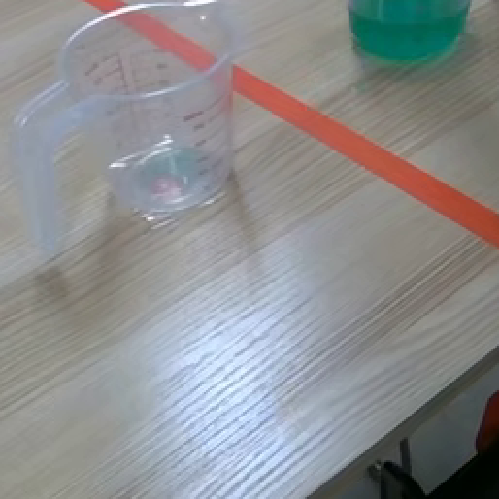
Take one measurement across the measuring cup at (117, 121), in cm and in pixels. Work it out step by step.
Real size: about 11.4 cm
Endpoints: (15, 156), (230, 84)
Size in pixels = sqrt((230 - 15)^2 + (156 - 84)^2) = 227 px
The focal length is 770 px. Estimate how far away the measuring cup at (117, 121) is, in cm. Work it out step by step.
Depth = focal length * real size / size in pixels = 770 * 11.4 / 227 = 38.7 cm
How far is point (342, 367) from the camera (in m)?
0.349
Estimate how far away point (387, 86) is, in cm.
48.0
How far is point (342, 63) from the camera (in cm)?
50.5
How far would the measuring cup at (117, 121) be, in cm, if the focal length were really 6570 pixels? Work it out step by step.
Depth = focal length * real size / size in pixels = 6570 * 11.4 / 227 = 329.9 cm
